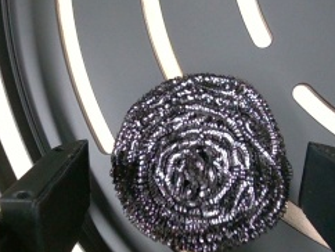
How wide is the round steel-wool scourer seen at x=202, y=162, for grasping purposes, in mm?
56 mm.
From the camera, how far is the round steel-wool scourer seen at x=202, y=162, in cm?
9.1 cm.
